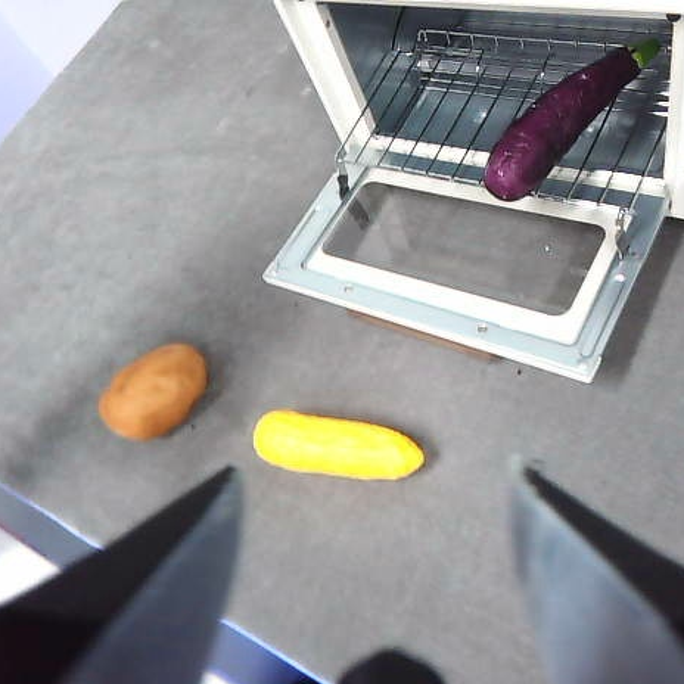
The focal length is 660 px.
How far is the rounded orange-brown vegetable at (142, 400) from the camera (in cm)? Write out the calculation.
True size: about 9.1 cm
Opposite edges: (105, 423), (203, 364)
Size in the image = sqrt((203 - 105)^2 + (423 - 364)^2) = 114 px
Depth = focal length * true size / size in the image = 660 * 9.1 / 114 = 52.7 cm
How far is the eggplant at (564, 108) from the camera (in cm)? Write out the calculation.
True size: about 3.9 cm
Opposite edges: (545, 91), (586, 128)
Size in the image = sqrt((586 - 545)^2 + (128 - 91)^2) = 55 px
Depth = focal length * true size / size in the image = 660 * 3.9 / 55 = 46.8 cm
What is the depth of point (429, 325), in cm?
50.1
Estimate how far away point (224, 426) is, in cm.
56.4
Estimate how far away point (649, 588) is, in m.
0.086
